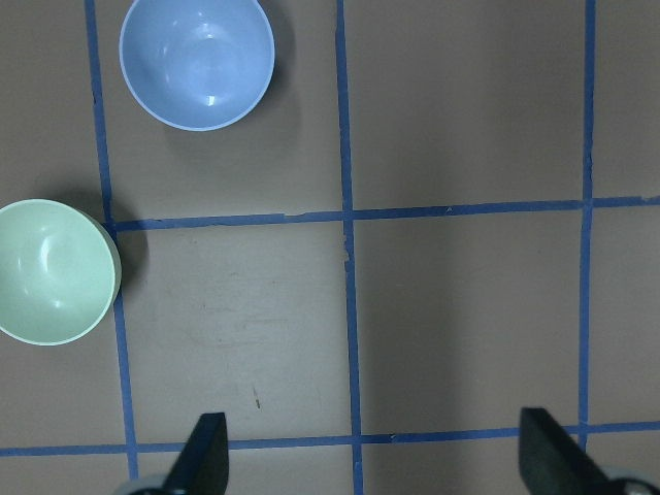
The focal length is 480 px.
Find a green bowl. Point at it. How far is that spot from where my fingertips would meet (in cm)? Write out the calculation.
Where the fingertips would meet: pixel (369, 420), depth ≈ 16.0 cm
Green bowl: pixel (60, 267), depth ≈ 48.4 cm
Ahead = object depth − fingertip depth = 48.4 − 16.0 = 32.4 cm
Right of the fingertips ≈ -28.8 cm
Down from the fingertips ≈ -3.9 cm
Straight-line distance = √(ahead² + right² + down²) = √(32.4² + (-28.8)² + (-3.9)²) = 43.5 cm
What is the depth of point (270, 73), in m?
0.413
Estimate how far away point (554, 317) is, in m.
0.494
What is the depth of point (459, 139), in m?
0.475
